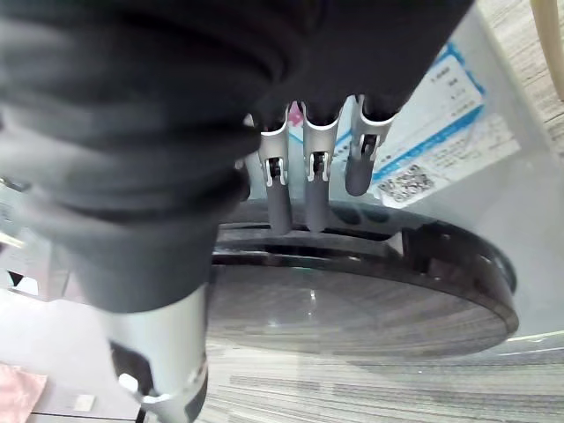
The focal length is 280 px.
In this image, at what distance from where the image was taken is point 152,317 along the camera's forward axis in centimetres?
7.7

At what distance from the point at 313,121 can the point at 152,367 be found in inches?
4.47

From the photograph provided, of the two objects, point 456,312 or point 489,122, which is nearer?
point 489,122

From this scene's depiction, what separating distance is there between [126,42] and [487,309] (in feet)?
0.897

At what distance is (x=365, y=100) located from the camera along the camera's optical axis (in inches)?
4.21

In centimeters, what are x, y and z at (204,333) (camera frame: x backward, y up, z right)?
(-10.5, -4.1, -2.4)

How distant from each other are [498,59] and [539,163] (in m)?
0.072

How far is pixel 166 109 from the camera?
0.162 ft

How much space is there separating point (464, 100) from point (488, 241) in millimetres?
128

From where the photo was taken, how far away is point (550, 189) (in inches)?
6.39

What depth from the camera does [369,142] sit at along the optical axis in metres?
0.127

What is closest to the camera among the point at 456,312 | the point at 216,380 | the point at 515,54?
the point at 515,54

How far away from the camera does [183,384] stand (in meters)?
0.108

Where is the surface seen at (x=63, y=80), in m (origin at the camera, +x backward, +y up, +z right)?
(-0.042, 0.022, -0.031)

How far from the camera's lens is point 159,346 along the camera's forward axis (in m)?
0.087

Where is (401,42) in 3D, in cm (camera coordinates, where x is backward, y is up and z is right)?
(-6.6, 4.3, 3.1)

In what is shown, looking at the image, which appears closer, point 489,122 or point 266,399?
point 489,122

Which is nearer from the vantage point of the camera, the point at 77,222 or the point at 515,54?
the point at 77,222

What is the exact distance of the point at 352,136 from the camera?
132 millimetres

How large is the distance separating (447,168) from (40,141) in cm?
19.0

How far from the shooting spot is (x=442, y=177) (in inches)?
6.84

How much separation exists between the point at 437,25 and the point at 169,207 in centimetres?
7.3

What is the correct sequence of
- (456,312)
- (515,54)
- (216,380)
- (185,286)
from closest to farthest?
(185,286)
(515,54)
(456,312)
(216,380)
